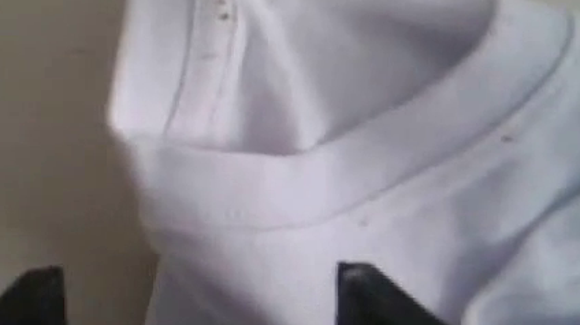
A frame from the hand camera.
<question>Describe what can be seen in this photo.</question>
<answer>A pale, whitish garment with a rounded neckline fills most of the view, with a few small brownish spots on the fabric. It lies against a plain brownish background. Two dark, blurry gripper tips show at the bottom edge.</answer>
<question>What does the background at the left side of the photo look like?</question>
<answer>A plain brownish surface</answer>
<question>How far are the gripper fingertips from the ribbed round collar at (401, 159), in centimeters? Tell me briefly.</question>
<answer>The ribbed round collar at (401, 159) is located 9.5 cm from the end effector's fingertips.</answer>
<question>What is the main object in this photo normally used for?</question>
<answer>Wearing as clothing</answer>
